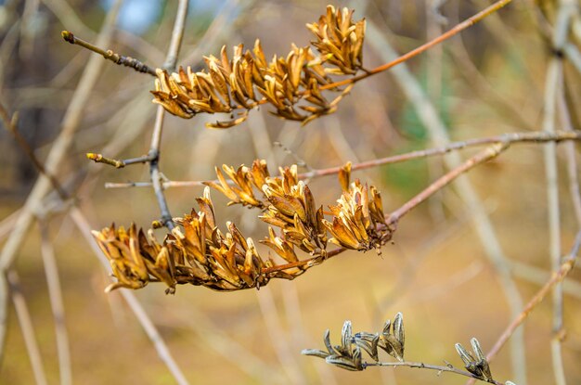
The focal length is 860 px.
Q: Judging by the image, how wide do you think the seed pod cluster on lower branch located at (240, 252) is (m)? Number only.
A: 0.038
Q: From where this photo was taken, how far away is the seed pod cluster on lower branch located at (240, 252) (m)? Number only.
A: 0.267
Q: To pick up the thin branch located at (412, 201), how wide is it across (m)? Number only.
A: 0.003
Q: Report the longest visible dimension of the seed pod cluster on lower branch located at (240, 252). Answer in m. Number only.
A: 0.084
